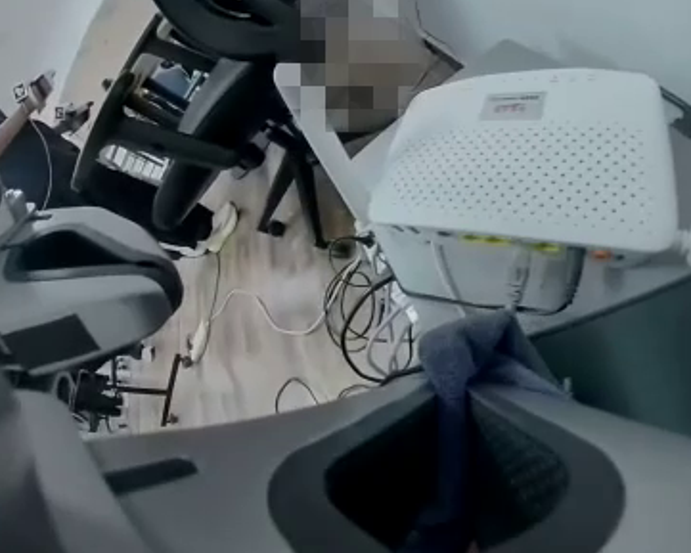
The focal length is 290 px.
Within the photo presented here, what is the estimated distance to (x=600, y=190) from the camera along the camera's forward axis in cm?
9.3

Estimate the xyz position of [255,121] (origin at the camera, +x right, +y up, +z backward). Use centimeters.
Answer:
(-23.1, 35.2, -65.5)

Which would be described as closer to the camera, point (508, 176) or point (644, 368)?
point (644, 368)

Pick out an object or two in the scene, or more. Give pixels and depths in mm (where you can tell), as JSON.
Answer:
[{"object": "white router", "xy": [546, 159], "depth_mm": 113}, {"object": "dark blue cloth", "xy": [433, 523]}]

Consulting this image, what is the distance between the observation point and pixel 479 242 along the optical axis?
0.149m

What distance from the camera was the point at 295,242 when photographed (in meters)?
1.062

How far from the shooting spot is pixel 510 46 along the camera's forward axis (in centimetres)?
19.1

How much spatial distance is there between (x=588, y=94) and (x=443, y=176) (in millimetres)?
100

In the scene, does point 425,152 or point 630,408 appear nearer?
point 630,408

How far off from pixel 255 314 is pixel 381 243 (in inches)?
39.16

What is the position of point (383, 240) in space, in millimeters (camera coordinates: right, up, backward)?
(29, 28, -224)

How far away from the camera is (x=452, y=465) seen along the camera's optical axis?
0.101m

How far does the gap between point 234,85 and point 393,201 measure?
557mm

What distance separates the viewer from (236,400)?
111.5cm

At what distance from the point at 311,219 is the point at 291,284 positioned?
0.276 metres

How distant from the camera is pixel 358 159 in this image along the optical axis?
27.9cm

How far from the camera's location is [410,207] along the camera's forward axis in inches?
6.69

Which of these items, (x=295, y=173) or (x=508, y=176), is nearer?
(x=508, y=176)
